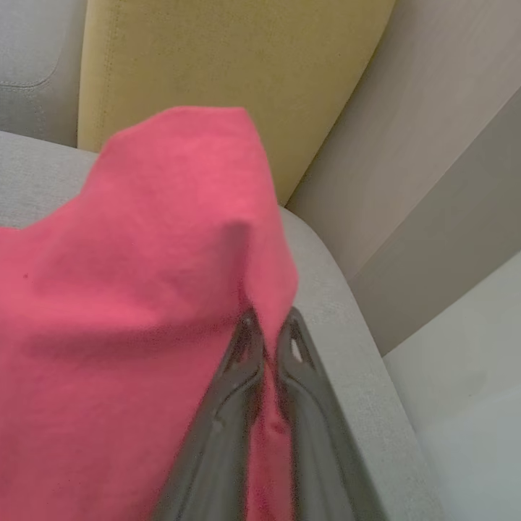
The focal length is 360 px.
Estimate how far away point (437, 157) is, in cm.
36.2
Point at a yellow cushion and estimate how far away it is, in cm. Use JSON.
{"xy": [267, 56], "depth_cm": 37.7}
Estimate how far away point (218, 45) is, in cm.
35.8
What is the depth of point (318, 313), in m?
0.345
